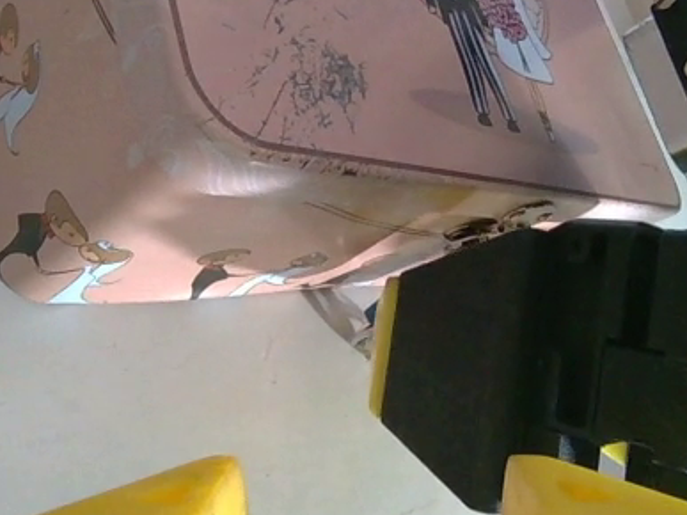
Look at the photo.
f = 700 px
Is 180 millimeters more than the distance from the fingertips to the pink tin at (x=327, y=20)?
yep
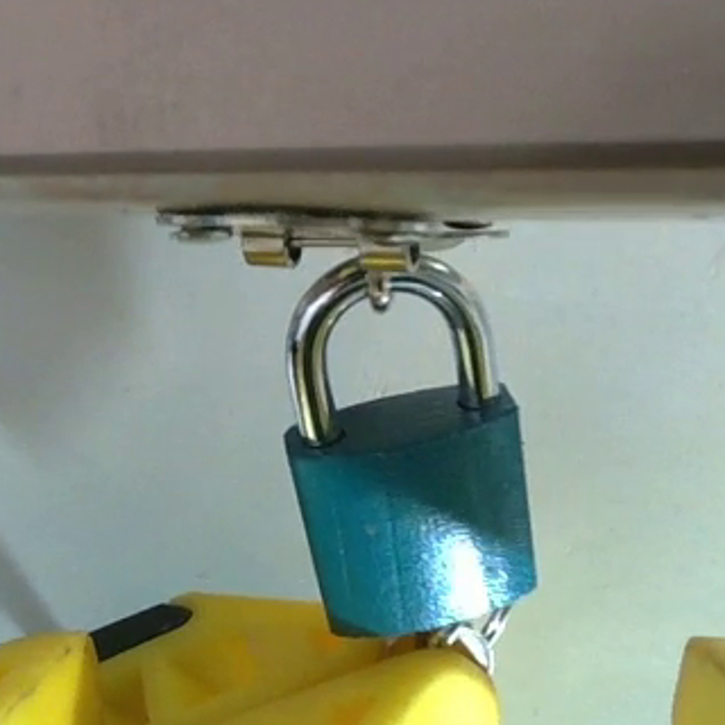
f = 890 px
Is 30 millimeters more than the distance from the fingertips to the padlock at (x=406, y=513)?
yep
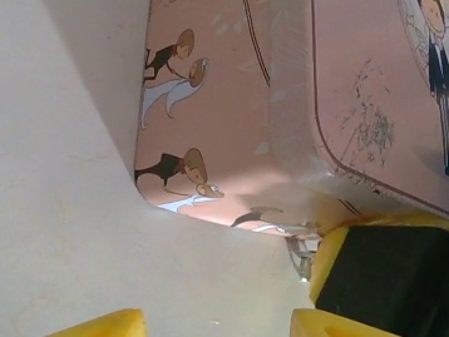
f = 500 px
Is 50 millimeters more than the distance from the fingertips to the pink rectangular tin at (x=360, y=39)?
nope
